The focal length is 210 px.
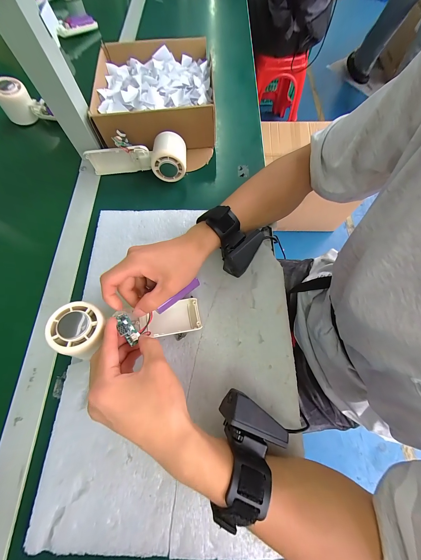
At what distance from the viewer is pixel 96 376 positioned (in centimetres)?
18.4

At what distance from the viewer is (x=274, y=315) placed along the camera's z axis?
28.6 cm

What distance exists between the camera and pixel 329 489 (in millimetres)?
194

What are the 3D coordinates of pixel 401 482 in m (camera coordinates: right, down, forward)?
(0.171, 0.181, 0.191)

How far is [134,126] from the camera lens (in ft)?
1.15

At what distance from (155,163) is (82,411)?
0.36 meters

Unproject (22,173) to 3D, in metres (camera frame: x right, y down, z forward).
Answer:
(-0.495, -0.281, 0.563)

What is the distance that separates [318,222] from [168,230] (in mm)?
1029

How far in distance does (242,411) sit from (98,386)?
13.3 centimetres

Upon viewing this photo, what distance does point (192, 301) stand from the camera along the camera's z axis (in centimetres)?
28.9

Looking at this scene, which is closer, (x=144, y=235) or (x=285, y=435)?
(x=285, y=435)

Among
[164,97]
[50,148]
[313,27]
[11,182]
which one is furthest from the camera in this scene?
[313,27]

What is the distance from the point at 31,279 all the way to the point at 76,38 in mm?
659

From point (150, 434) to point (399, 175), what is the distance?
0.35 m

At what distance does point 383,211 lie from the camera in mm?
253

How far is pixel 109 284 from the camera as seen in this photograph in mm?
224

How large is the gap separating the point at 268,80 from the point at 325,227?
84.8 centimetres

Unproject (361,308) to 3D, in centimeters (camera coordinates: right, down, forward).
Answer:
(17.7, 3.4, 25.0)

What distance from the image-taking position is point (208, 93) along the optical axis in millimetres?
383

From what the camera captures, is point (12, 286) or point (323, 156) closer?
point (323, 156)

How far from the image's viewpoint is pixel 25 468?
24.3 centimetres

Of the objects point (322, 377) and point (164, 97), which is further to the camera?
point (322, 377)

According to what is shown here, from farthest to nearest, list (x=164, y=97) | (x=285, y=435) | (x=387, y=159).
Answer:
(x=164, y=97) > (x=387, y=159) > (x=285, y=435)
